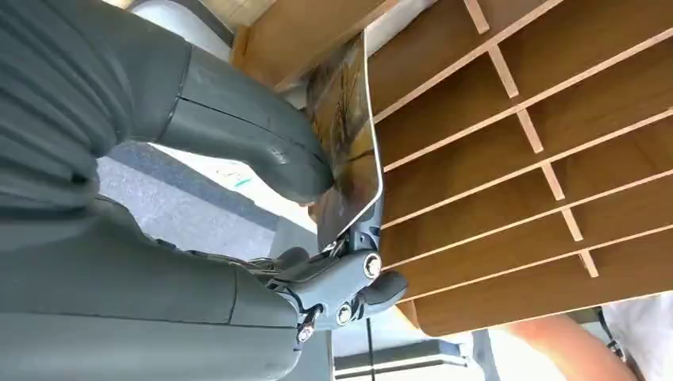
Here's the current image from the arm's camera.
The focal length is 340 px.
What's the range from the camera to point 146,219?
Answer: About 6.3 feet.
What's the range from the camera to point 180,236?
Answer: About 7.0 feet.
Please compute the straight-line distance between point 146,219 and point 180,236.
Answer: About 0.8 feet.
